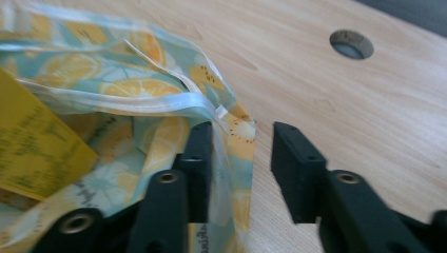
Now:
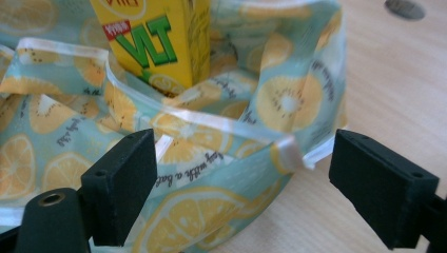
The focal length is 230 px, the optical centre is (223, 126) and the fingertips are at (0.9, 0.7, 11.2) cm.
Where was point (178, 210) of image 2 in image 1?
out of view
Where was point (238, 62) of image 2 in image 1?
[134, 140]
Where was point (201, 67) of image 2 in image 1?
[66, 166]
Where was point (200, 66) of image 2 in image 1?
[63, 165]
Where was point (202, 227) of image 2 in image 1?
out of view
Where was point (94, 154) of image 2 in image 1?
out of view
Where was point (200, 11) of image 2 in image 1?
[19, 117]
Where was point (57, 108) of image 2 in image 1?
out of view
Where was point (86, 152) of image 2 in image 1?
out of view
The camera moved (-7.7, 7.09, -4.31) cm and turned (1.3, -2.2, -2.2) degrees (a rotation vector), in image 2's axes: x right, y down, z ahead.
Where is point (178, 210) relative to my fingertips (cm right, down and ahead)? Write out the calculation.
Same point in image 1: out of view, so can't triangulate
Depth by eye ≈ 12.6 cm
Right of the camera = (x − centre x) × depth ÷ focal length = (178 − 223) × 12.6 ÷ 230 = -2.5 cm
Down from the camera = (y − centre y) × depth ÷ focal length = (210 − 126) × 12.6 ÷ 230 = 4.6 cm
From the fingertips = (right, down, depth) − fingertips = (-2.5, 4.6, 12.6) − (0.9, 0.7, 11.2) = (-3.4, 3.9, 1.4) cm
Between the fingers? no
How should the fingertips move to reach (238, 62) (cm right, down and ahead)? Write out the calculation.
Same point in image 1: (134, 140)
Lens distortion: small
Corrected for the turn = (134, 140) rotated by (-1.3, 2.2, 2.2) degrees = (143, 142)
Disparity in x = 143 − 238 = -95 px
Pixels from centre = 143 − 223 = -80 px
Depth = (focal length × move right − pixels from centre × move ahead) ÷ disparity = (230 × (-7.7) − (-80) × (-4.31)) ÷ (-95) = (-1771 − 344.8) ÷ (-95) = -2115.8 ÷ (-95) = 22.3 cm
Right of the camera = (x − centre x) × depth ÷ focal length = (238 − 223) × 22.3 ÷ 230 = 1.5 cm
Down from the camera = (y − centre y) × depth ÷ focal length = (62 − 126) × 22.3 ÷ 230 = -6.2 cm
From the fingertips = (right, down, depth) − fingertips = (1.5, -6.2, 22.3) − (0.9, 0.7, 11.2) = (0.6, -6.9, 11.1) cm
Between the fingers? no
